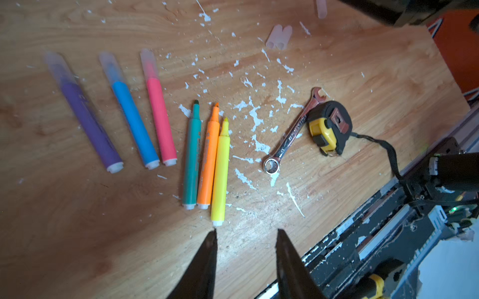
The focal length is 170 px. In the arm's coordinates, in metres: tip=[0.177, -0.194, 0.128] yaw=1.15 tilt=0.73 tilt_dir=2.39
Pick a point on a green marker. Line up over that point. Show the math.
Green marker: at (192, 155)
Where the gripper would land: (216, 211)
Error right in the picture ≈ -0.029 m
Error up in the picture ≈ 0.060 m
Picture right, in the arm's axes = (cos(yaw), sin(yaw)) = (cos(1.15), sin(1.15)) = (0.408, 0.913)
Picture up, in the arm's axes = (-sin(yaw), cos(yaw)) = (-0.913, 0.408)
Move = error right × picture right + error up × picture up = -0.029 × (0.408, 0.913) + 0.060 × (-0.913, 0.408) = (-0.067, -0.002) m
New position = tip + move = (0.177, -0.194) + (-0.067, -0.002) = (0.110, -0.196) m
Distance to move = √((-0.067)² + (-0.002)²) = 0.067 m
Lined up already (within 0.02 m)? 0.067 ≥ 0.02, so no
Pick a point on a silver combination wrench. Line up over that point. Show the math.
Silver combination wrench: at (292, 132)
Where the gripper would land: (216, 211)
Error right in the picture ≈ 0.109 m
Error up in the picture ≈ 0.097 m
Picture right, in the arm's axes = (cos(yaw), sin(yaw)) = (cos(1.15), sin(1.15)) = (0.408, 0.913)
Picture up, in the arm's axes = (-sin(yaw), cos(yaw)) = (-0.913, 0.408)
Move = error right × picture right + error up × picture up = 0.109 × (0.408, 0.913) + 0.097 × (-0.913, 0.408) = (-0.044, 0.139) m
New position = tip + move = (0.177, -0.194) + (-0.044, 0.139) = (0.133, -0.055) m
Distance to move = √((-0.044)² + 0.139²) = 0.146 m
Lined up already (within 0.02 m)? 0.146 ≥ 0.02, so no
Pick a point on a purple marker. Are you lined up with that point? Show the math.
Purple marker: at (85, 111)
Where the gripper would land: (216, 211)
Error right in the picture ≈ -0.139 m
Error up in the picture ≈ 0.099 m
Picture right, in the arm's axes = (cos(yaw), sin(yaw)) = (cos(1.15), sin(1.15)) = (0.408, 0.913)
Picture up, in the arm's axes = (-sin(yaw), cos(yaw)) = (-0.913, 0.408)
Move = error right × picture right + error up × picture up = -0.139 × (0.408, 0.913) + 0.099 × (-0.913, 0.408) = (-0.147, -0.087) m
New position = tip + move = (0.177, -0.194) + (-0.147, -0.087) = (0.030, -0.281) m
Distance to move = √((-0.147)² + (-0.087)²) = 0.171 m
Lined up (within 0.02 m)? 0.171 ≥ 0.02, so no
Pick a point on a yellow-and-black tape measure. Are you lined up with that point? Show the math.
Yellow-and-black tape measure: at (330, 127)
Where the gripper would land: (216, 211)
Error right in the picture ≈ 0.155 m
Error up in the picture ≈ 0.100 m
Picture right, in the arm's axes = (cos(yaw), sin(yaw)) = (cos(1.15), sin(1.15)) = (0.408, 0.913)
Picture up, in the arm's axes = (-sin(yaw), cos(yaw)) = (-0.913, 0.408)
Move = error right × picture right + error up × picture up = 0.155 × (0.408, 0.913) + 0.100 × (-0.913, 0.408) = (-0.028, 0.182) m
New position = tip + move = (0.177, -0.194) + (-0.028, 0.182) = (0.149, -0.012) m
Distance to move = √((-0.028)² + 0.182²) = 0.184 m
Lined up (within 0.02 m)? 0.184 ≥ 0.02, so no
